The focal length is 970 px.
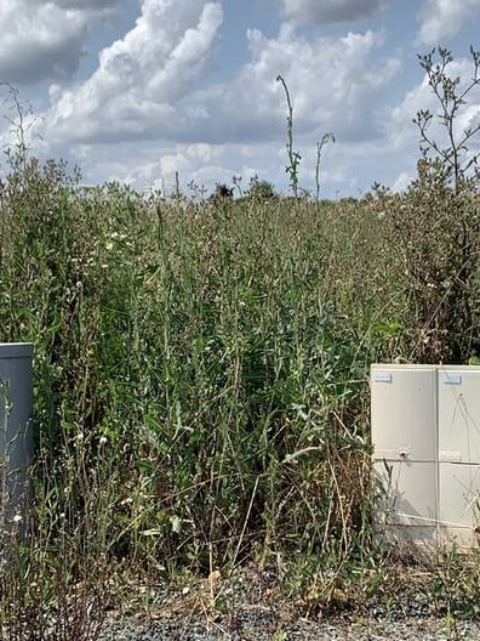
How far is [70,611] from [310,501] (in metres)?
1.35

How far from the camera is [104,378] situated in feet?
17.6

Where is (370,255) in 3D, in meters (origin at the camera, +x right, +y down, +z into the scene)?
(0.84, -0.42, 6.25)

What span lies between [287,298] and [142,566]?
158 cm

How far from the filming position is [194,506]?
4.79 metres

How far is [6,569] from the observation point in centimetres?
392

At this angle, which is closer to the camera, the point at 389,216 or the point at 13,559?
the point at 13,559

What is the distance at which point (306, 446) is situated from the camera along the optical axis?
4825 millimetres

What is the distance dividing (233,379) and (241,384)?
8 centimetres

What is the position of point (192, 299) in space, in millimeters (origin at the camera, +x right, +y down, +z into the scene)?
(-247, -110, 5031)

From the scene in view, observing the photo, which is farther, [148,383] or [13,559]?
[148,383]

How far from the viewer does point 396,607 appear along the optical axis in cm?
426

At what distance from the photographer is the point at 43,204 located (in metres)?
5.93

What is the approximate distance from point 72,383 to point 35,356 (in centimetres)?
30

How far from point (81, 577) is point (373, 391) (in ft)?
5.23

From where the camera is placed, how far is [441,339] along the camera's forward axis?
516 centimetres

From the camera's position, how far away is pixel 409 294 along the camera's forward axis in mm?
5211

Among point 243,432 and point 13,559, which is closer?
point 13,559

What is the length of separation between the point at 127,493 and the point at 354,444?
1168 mm

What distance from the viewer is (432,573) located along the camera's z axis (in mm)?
4490

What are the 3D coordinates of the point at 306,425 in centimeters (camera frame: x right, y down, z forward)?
(32, 51, 476)
